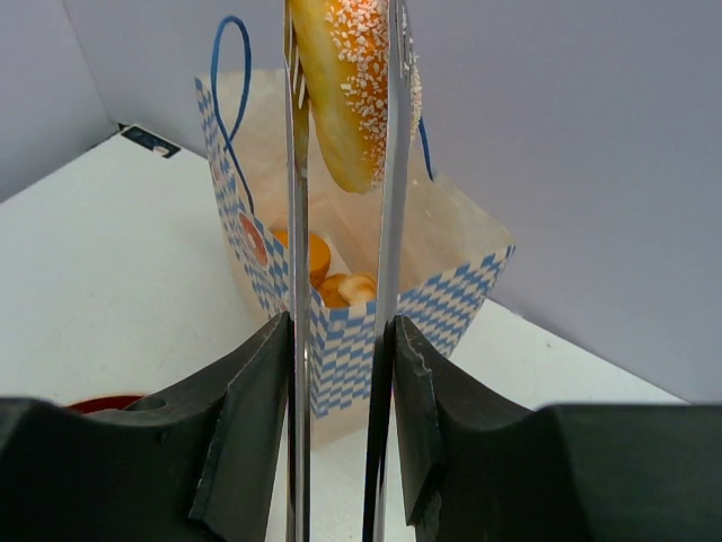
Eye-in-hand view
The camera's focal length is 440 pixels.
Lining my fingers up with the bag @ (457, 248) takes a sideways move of 9 cm right.
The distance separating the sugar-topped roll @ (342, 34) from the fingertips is 9 cm.
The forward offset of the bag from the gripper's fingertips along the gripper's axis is 17 cm.
